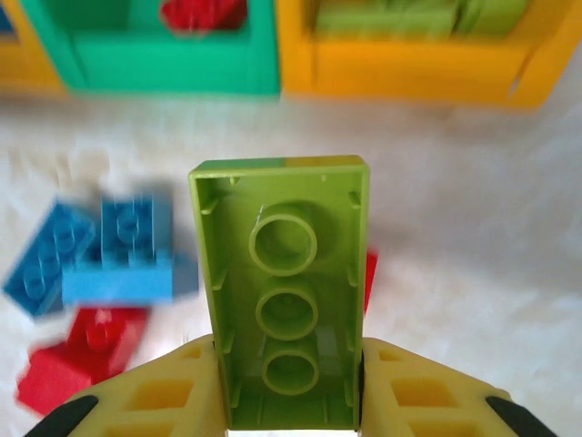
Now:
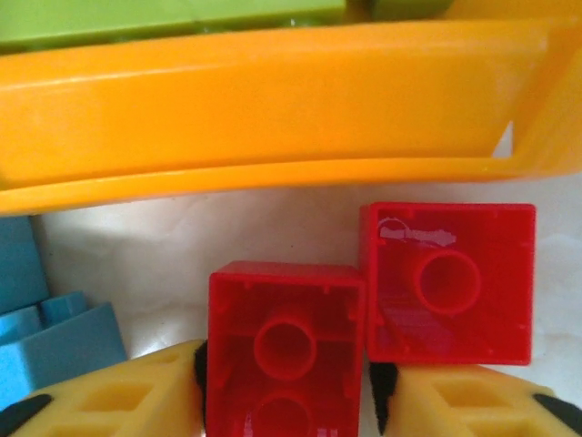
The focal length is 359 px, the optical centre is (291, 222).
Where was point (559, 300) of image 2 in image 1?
[403, 305]
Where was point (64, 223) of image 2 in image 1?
[182, 221]
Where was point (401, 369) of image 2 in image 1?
on the gripper
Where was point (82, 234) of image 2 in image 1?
[189, 228]
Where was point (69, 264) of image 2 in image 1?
[180, 241]
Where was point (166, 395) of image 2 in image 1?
on the gripper
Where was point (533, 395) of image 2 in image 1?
on the gripper
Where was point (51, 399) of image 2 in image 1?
on the gripper
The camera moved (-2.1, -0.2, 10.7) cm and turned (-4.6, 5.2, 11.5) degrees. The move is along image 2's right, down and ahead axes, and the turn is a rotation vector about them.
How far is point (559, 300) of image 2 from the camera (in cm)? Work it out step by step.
Match in image 1: (403, 305)
Lens distortion: small
With the camera's turn undone = (403, 305) rotated by (4.6, -5.2, -11.5) degrees = (378, 254)
Shift in x = 378 − 559 = -181 px
Pixels from centre = 378 − 291 = 87 px
Depth = (focal length × move right − pixels from centre × move ahead) / shift = (359 × (-2.1) − 87 × 10.7) / (-181) = (-753.9 − 930.9) / (-181) = -1684.8 / (-181) = 9.3 cm
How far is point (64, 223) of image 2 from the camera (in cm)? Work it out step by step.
Match in image 1: (182, 221)
Lens distortion: small
With the camera's turn undone = (182, 221) rotated by (4.6, -5.2, -11.5) degrees = (145, 218)
Shift in x = 145 − 64 = 81 px
Pixels from centre = 145 − 291 = -146 px
Depth = (focal length × move right − pixels from centre × move ahead) / shift = (359 × (-2.1) − (-146) × 10.7) / 81 = (-753.9 − (-1562.2)) / 81 = 808.3 / 81 = 10.0 cm
